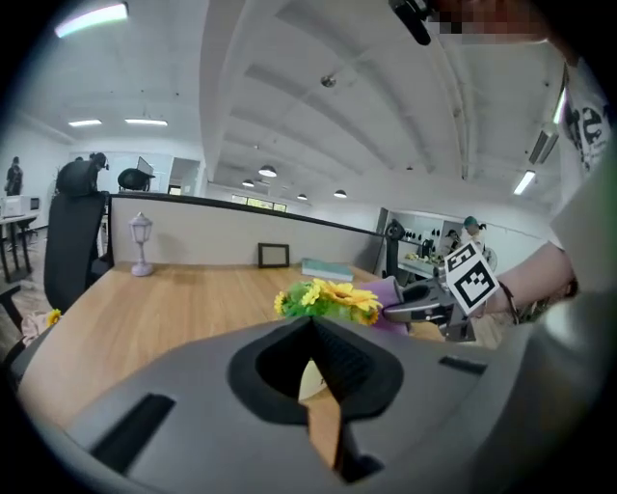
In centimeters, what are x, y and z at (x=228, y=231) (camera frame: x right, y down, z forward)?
(-32.1, -5.7, 53.4)

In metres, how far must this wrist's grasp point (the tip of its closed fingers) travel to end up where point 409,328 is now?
0.227

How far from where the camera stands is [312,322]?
100 mm

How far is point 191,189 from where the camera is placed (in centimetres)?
336.6

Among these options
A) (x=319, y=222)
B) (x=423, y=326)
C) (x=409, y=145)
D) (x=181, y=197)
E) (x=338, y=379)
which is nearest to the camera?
(x=338, y=379)

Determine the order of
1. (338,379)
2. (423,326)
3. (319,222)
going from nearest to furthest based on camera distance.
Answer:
(338,379) → (423,326) → (319,222)

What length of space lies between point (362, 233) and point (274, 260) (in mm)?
720

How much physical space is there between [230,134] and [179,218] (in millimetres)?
4636

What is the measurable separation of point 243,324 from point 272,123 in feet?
14.463

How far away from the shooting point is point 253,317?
302 mm

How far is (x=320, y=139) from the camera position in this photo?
360.6 centimetres

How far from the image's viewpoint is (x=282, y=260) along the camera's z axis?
2.228 ft

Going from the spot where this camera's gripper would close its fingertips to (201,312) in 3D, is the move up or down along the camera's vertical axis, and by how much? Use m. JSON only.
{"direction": "down", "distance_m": 0.097}

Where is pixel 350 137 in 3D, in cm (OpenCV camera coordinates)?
(113.2, -293.1, 332.9)

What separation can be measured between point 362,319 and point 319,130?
172.48 inches

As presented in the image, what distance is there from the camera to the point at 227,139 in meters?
3.506

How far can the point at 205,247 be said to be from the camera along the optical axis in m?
0.495

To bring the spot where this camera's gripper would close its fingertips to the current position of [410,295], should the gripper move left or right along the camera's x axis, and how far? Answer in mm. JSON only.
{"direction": "right", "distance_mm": 194}

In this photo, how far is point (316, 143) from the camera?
3.801 meters

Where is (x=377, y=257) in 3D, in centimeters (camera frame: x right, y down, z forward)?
(65.7, 11.2, 131.0)

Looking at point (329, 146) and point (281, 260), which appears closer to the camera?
point (281, 260)

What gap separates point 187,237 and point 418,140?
4.596 m

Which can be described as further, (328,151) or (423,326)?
(328,151)

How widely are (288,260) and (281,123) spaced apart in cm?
399.3

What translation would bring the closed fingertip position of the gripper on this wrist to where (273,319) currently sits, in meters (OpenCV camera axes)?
(-0.090, 0.120, 0.201)

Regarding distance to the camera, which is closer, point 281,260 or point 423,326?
point 423,326

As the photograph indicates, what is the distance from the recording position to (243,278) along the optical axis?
48.5 cm
